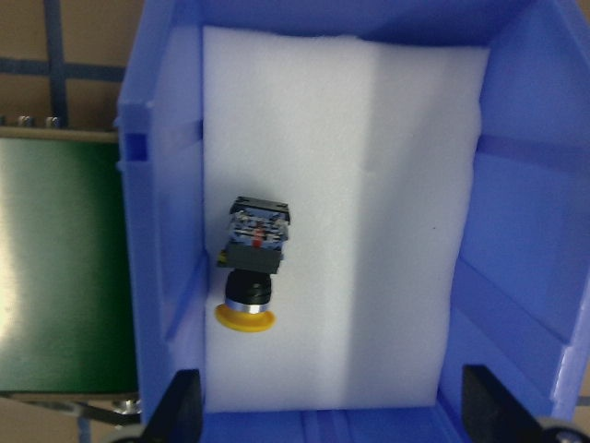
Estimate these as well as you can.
The point at x=312, y=421 appears at a camera distance of 31.1 centimetres.
From the viewpoint of this photo, the point at x=497, y=327 is 25.4 centimetres away.
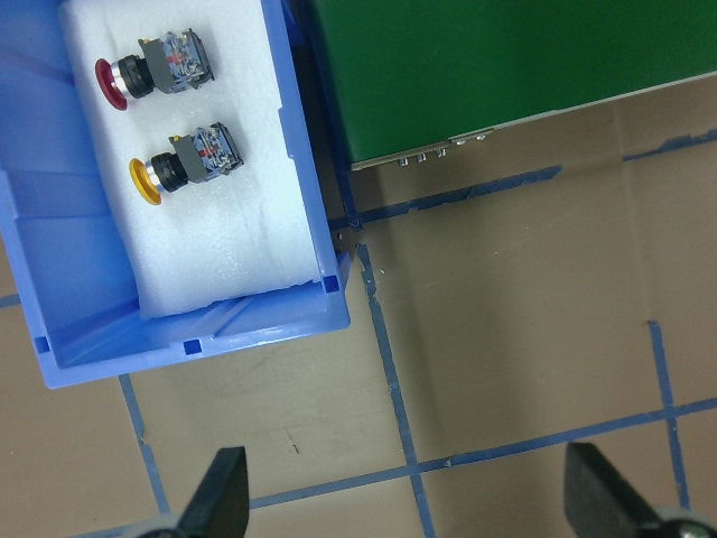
The red button located at x=151, y=70 appears at a camera distance of 38.8 centimetres.
From the viewpoint of this photo, the yellow button located at x=185, y=160 is 39.6 centimetres away.
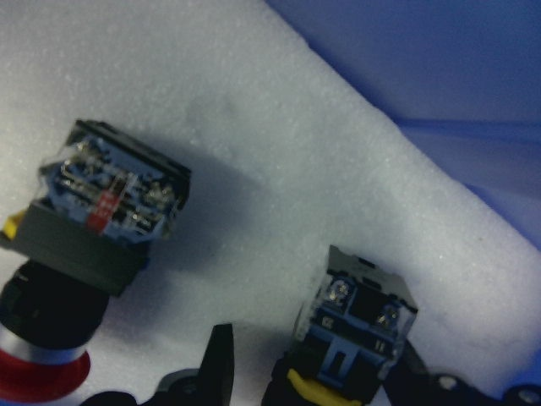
The point at x=266, y=371 appears at a camera distance of 15.7 centimetres.
From the viewpoint of this photo, the point at x=426, y=335 is 16.5 centimetres away.
